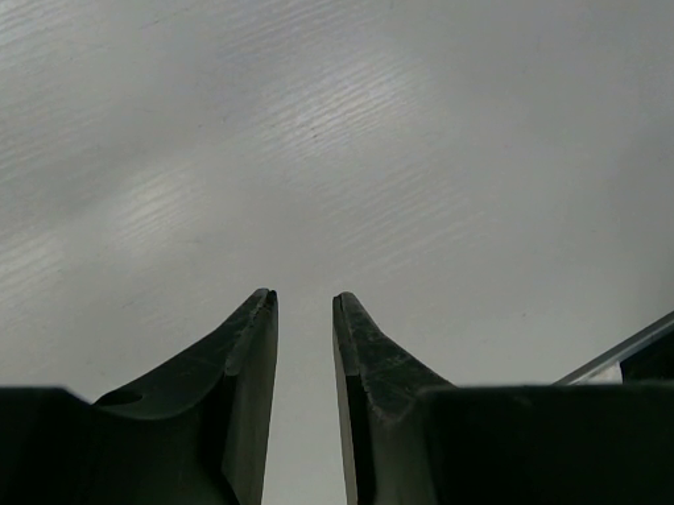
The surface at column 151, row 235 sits nine inches from the camera.
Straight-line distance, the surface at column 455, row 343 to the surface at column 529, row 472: twelve inches.
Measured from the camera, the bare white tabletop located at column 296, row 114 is nine inches away.
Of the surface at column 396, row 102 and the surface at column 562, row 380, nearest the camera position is the surface at column 396, row 102.
